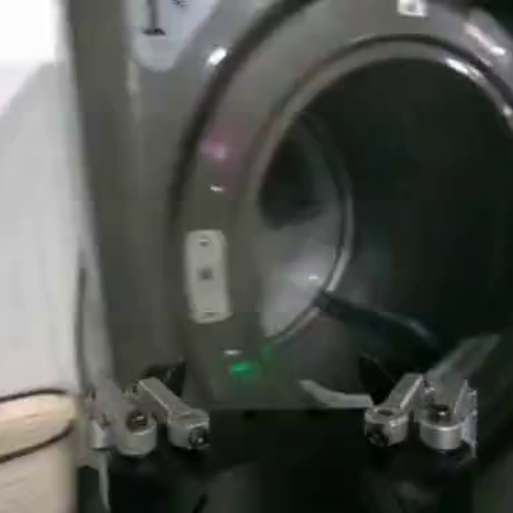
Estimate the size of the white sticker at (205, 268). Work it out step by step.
Actual span: about 8.9 cm
Opposite edges: (203, 230), (210, 323)
Apparent span = sqrt((210 - 203)^2 + (323 - 230)^2) = 93 px
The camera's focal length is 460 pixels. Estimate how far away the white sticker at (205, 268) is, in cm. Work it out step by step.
Depth = focal length * actual span / apparent span = 460 * 8.9 / 93 = 44.0 cm
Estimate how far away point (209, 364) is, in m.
0.442
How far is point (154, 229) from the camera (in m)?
0.414
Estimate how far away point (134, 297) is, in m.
0.420
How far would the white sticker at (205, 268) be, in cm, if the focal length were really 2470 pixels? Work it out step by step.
Depth = focal length * actual span / apparent span = 2470 * 8.9 / 93 = 236.4 cm
